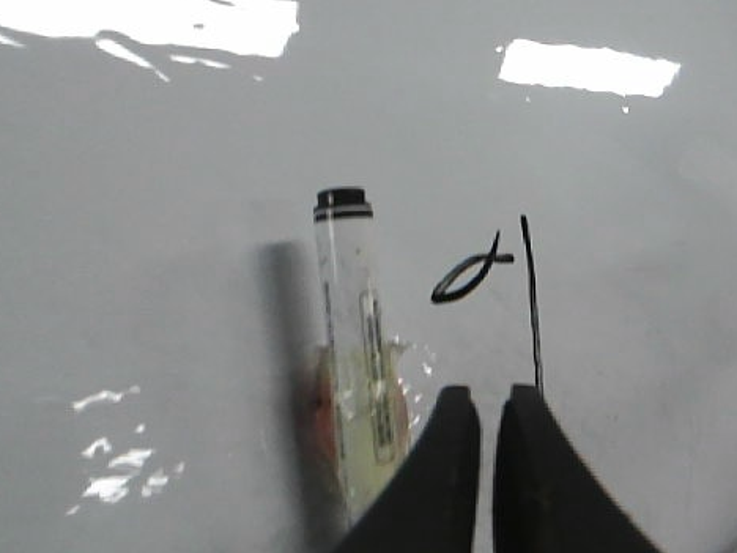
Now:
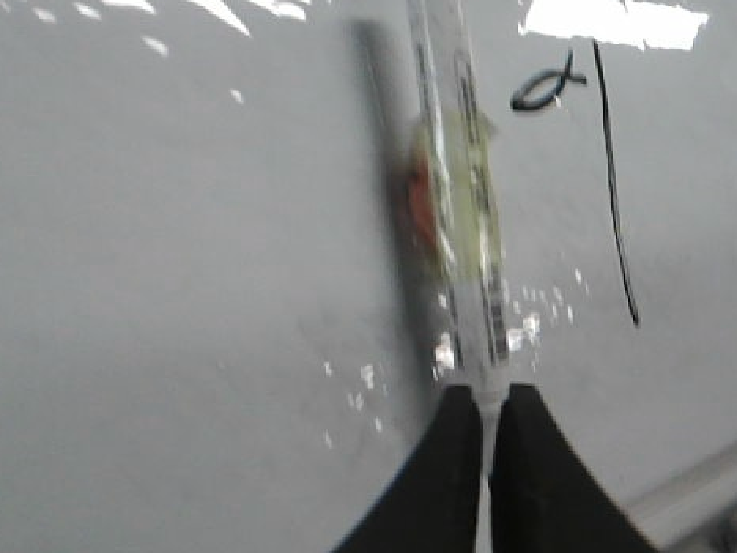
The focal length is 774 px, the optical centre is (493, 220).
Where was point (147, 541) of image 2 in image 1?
out of view
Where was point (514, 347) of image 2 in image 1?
hidden
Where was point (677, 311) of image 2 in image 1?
[609, 472]
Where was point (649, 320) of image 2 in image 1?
hidden
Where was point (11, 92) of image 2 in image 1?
out of view
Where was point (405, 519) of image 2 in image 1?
on the gripper
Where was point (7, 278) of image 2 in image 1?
out of view
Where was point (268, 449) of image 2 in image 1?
out of view
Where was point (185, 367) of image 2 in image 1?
out of view
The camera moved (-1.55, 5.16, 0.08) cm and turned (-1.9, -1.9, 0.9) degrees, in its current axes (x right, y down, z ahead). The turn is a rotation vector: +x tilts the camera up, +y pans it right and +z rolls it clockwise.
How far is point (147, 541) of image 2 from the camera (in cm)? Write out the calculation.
Match in image 1: out of view, so can't triangulate
Depth by eye: about 15.9 cm
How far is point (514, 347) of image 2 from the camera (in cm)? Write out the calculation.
Match in image 1: hidden, so can't triangulate
Depth by eye: about 23.8 cm
